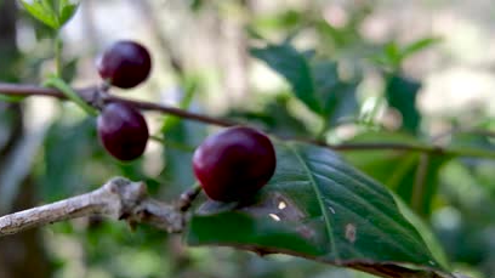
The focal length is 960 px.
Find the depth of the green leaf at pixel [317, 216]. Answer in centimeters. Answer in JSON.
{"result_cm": 18.0}

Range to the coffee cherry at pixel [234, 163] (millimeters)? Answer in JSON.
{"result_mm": 178}

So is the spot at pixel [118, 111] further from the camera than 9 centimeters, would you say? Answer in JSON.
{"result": true}

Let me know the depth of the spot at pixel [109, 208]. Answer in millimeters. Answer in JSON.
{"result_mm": 183}

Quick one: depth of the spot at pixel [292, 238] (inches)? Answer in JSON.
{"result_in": 6.6}

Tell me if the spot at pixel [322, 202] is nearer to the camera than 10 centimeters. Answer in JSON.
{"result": false}

